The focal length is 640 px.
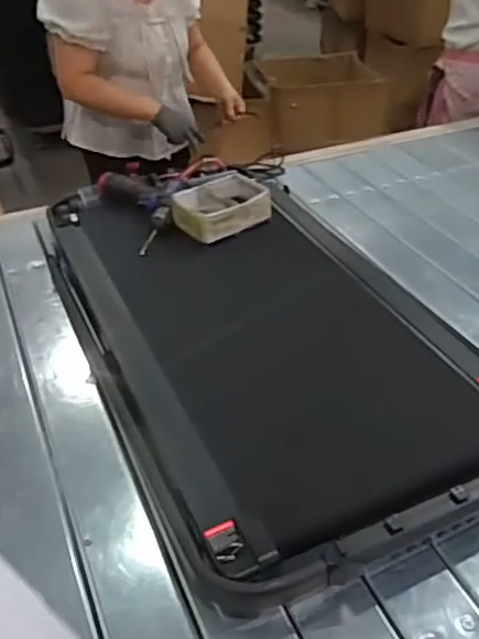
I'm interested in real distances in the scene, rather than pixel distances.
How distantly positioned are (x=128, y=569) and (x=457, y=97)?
6.366 ft

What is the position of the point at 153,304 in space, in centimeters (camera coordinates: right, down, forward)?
(-14.8, -2.0, 114.3)

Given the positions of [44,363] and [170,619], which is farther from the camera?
[44,363]

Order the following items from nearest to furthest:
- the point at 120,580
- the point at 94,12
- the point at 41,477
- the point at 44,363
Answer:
the point at 120,580, the point at 41,477, the point at 44,363, the point at 94,12

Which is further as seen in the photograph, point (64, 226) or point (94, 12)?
point (94, 12)

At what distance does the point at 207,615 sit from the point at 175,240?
30.56 inches

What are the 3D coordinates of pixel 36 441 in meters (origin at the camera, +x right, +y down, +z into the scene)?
(-0.308, 0.192, 0.985)

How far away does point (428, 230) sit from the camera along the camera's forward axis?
158.0 cm

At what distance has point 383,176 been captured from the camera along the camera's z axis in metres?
1.795

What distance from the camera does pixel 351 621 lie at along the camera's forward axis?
690 millimetres

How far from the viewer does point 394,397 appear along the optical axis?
997mm

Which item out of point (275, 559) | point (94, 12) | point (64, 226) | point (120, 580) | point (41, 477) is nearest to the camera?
point (275, 559)

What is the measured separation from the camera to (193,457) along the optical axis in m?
0.835

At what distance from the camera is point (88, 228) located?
1.378 metres

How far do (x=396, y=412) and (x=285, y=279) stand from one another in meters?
0.335

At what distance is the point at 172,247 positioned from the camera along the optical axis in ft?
4.222

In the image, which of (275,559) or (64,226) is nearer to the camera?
(275,559)

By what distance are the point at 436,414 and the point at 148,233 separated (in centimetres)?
67.3

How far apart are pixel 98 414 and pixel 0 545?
0.846 ft

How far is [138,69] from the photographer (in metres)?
1.835

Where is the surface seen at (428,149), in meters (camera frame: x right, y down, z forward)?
(0.557, -0.485, 1.881)

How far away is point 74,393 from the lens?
106.9cm

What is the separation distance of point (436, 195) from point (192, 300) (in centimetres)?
88.8
